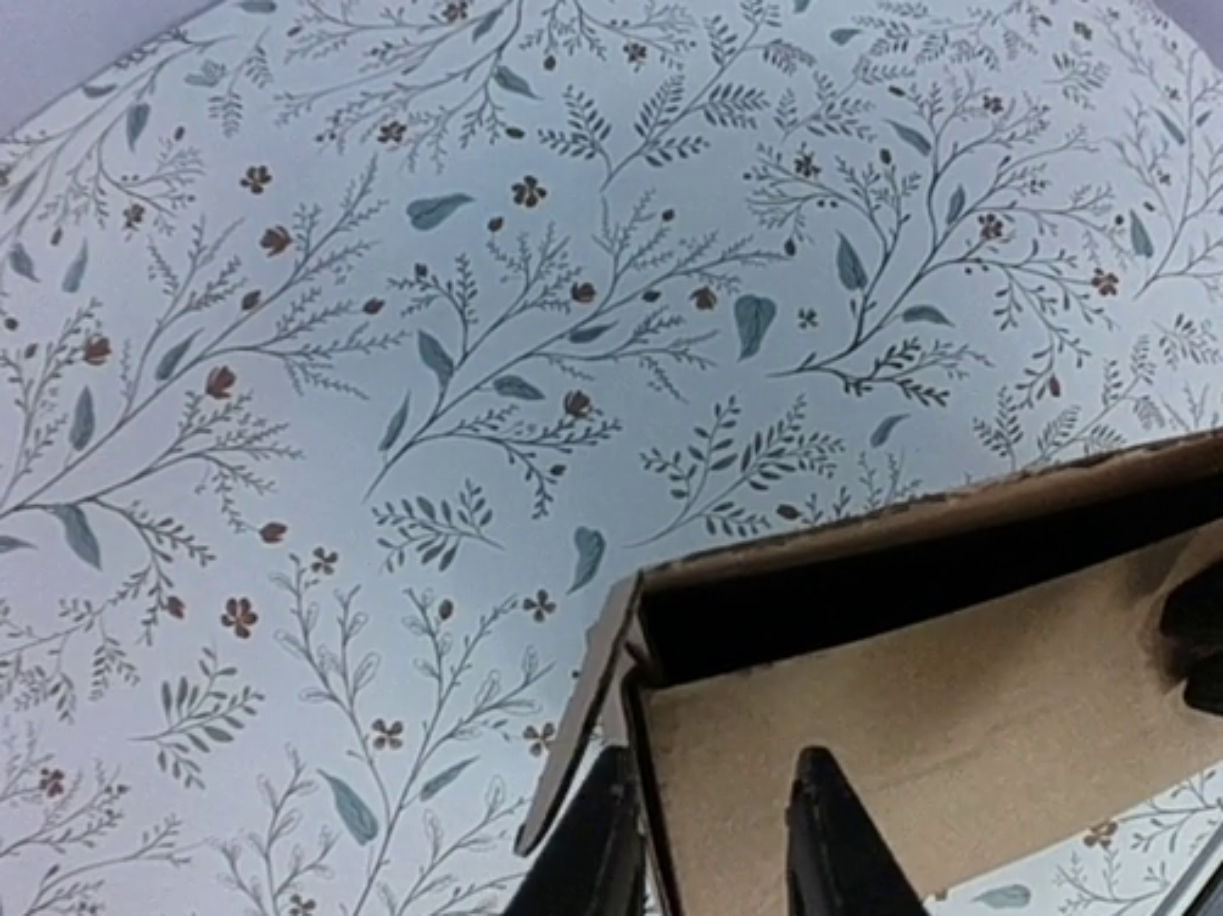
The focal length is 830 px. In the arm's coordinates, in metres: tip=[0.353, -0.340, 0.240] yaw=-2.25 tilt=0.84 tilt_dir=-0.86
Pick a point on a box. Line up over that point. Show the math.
Box: at (983, 676)
Where the gripper would land: (661, 751)
Offset right in the image ≈ 0.067 m
Offset up in the image ≈ 0.013 m
Image right, in the arm's axes = (cos(yaw), sin(yaw)) = (cos(-2.25), sin(-2.25)) = (-0.628, -0.778)
Image up, in the arm's axes = (-sin(yaw), cos(yaw)) = (0.778, -0.628)
Move = offset right × image right + offset up × image up = 0.067 × (-0.628, -0.778) + 0.013 × (0.778, -0.628) = (-0.032, -0.060) m
New position = tip + move = (0.353, -0.340) + (-0.032, -0.060) = (0.321, -0.400) m
Length of the move = √((-0.032)² + (-0.060)²) = 0.068 m
Already lined up (within 0.02 m)? 0.068 ≥ 0.02, so no
